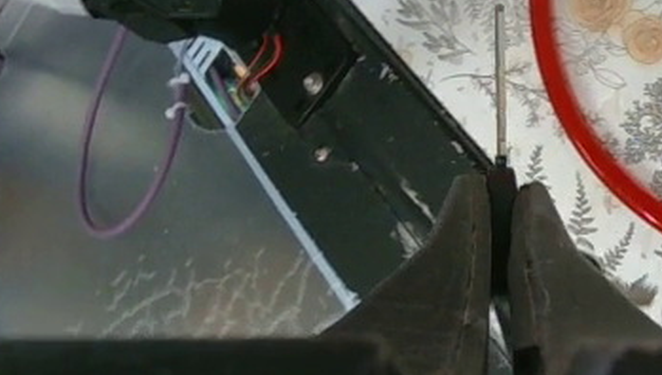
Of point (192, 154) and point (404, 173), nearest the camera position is point (404, 173).
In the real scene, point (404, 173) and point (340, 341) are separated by 48.9 cm, point to point.
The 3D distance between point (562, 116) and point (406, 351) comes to 39.1 cm.
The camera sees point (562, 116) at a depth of 44.4 cm.
